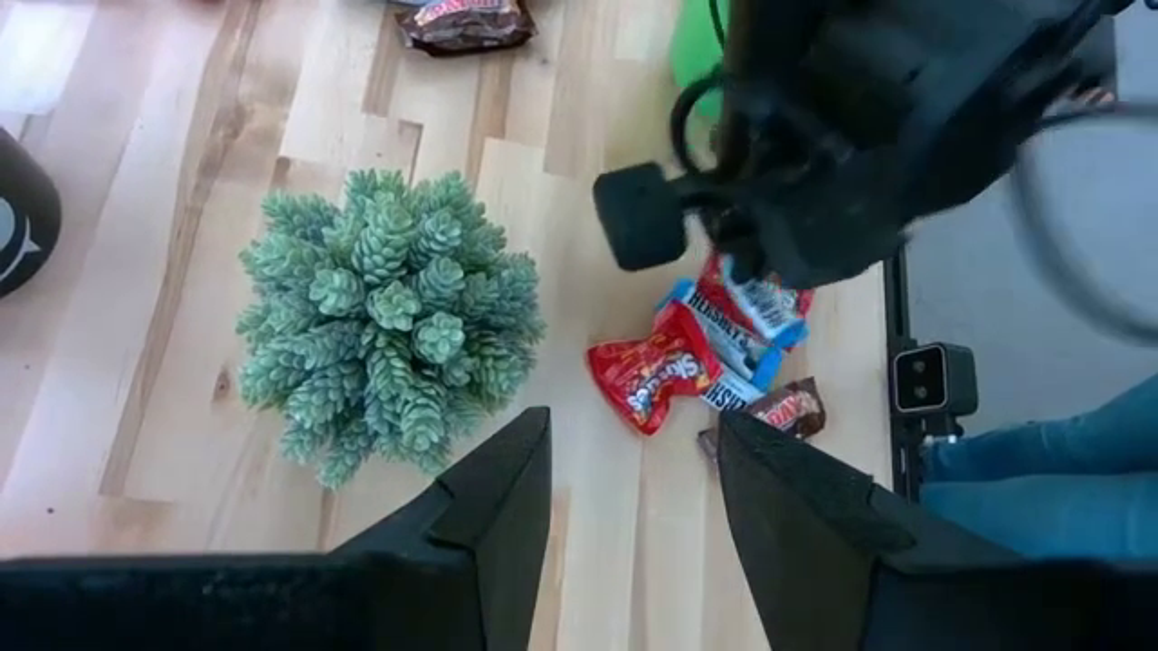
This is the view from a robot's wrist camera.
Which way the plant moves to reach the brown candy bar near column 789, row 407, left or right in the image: right.
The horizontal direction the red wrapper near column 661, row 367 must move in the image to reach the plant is left.
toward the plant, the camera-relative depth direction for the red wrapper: closer
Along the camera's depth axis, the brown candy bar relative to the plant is farther.
